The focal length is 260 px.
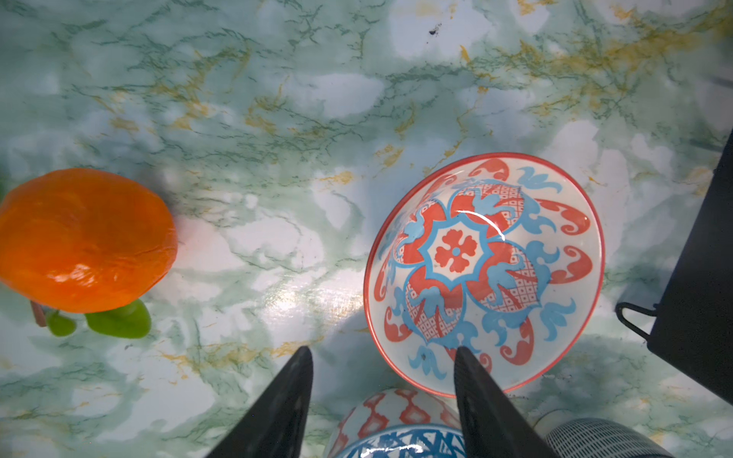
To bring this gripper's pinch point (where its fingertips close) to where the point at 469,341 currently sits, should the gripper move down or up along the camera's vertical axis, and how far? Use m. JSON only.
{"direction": "down", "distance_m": 0.024}

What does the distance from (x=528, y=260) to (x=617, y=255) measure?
0.314ft

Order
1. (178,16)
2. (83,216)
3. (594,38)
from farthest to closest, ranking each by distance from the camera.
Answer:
1. (594,38)
2. (178,16)
3. (83,216)

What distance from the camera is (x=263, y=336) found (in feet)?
0.591

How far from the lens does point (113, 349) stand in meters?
0.170

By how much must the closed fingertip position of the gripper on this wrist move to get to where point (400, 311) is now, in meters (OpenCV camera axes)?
(0.013, 0.003, 0.057)

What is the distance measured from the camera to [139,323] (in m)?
0.154

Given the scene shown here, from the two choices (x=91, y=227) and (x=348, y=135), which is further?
(x=348, y=135)

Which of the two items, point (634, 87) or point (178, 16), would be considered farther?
point (634, 87)

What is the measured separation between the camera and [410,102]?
159 mm

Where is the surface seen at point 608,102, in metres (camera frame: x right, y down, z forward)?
(0.154, -0.071, 0.172)

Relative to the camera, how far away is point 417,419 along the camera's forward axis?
145mm

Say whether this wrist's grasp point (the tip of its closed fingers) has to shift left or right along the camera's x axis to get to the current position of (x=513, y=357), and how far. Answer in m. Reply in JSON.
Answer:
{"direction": "right", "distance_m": 0.079}

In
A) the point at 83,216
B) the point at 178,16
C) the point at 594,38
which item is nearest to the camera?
the point at 83,216

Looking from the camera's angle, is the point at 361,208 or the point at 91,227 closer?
the point at 91,227

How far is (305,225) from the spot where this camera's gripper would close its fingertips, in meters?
0.098

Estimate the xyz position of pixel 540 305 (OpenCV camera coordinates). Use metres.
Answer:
(0.098, 0.051, 0.155)

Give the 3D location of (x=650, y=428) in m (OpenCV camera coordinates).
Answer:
(0.260, 0.191, 0.245)

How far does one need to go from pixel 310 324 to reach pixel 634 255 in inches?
9.97

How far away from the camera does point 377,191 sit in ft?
0.554

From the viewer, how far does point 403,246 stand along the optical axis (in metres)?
0.163

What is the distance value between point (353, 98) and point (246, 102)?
6.3 centimetres

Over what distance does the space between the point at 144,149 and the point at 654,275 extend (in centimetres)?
37.3

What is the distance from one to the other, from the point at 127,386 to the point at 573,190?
29.8 cm

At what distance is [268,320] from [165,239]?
0.259 feet

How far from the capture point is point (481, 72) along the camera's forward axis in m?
0.159

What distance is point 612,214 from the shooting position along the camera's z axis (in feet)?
0.627
